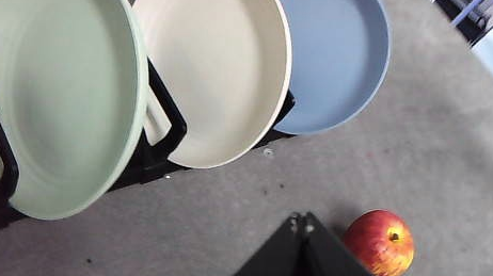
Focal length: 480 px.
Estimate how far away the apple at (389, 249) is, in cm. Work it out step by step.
Physical size ~ 7.2 cm
Edge pixels: (358, 217), (408, 268)
Size in pixels = sqrt((408 - 358)**2 + (268 - 217)**2) = 71 px
Depth = focal length * physical size / size in pixels = 480 * 7.2 / 71 = 48.7 cm
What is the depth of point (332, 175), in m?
0.598
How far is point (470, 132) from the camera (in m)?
0.802
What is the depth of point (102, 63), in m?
0.359
